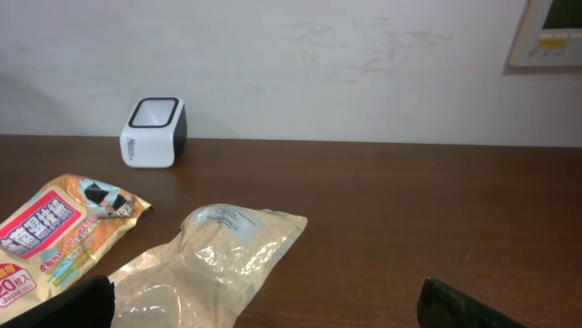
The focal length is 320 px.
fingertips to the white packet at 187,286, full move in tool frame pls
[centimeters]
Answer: Shift 6.6 cm to the left, 12.3 cm down and 13.2 cm forward.
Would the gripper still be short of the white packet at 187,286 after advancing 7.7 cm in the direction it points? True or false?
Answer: True
